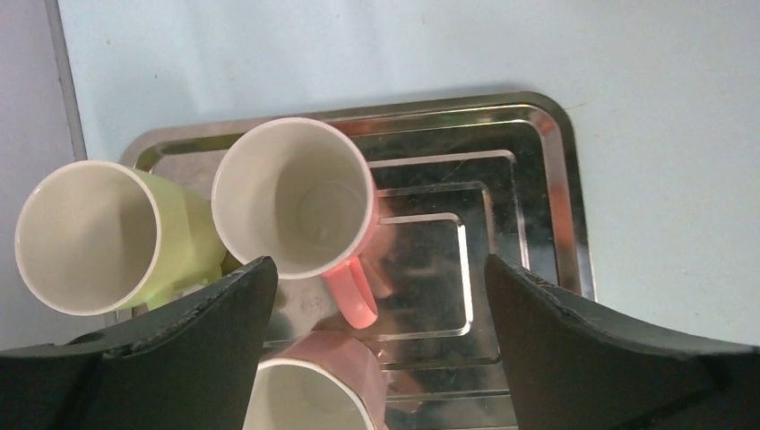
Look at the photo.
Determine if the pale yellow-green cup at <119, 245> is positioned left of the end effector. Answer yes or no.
Yes.

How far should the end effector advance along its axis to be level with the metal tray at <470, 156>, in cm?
It's 14.0 cm.

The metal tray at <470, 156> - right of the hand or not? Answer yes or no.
Yes.

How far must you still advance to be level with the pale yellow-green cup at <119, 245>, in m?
0.072 m ahead.

